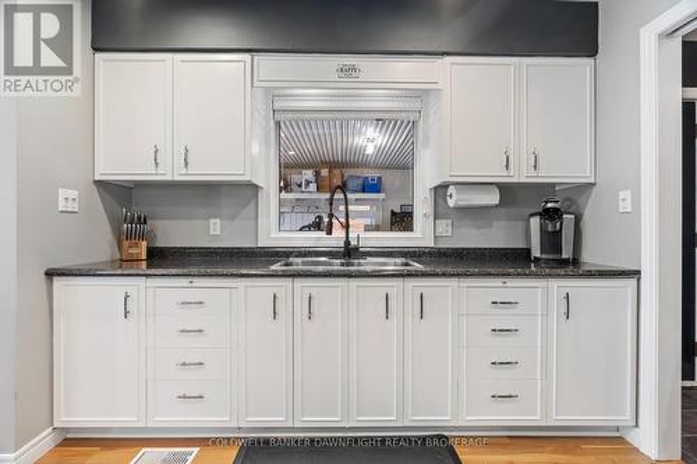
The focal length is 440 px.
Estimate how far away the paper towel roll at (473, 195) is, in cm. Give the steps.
Edges: (446, 196), (500, 195)
Physical size ≈ 34.2 cm
Apparent size = √((500 - 446)² + (196 - 195)²) = 54 px
Distance from the camera = focal length · physical size / apparent size = 440 · 34.2 / 54 = 278.7 cm
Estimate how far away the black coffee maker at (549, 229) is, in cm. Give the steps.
Edges: (551, 197), (551, 260)
Physical size ≈ 37.7 cm
Apparent size = 260 - 197 = 63 px
Distance from the camera = focal length · physical size / apparent size = 440 · 37.7 / 63 = 263.3 cm
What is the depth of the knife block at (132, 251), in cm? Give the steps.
Edges: (120, 250), (147, 250)
Physical size ≈ 16.5 cm
Apparent size = 147 - 120 = 27 px
Distance from the camera = focal length · physical size / apparent size = 440 · 16.5 / 27 = 268.9 cm
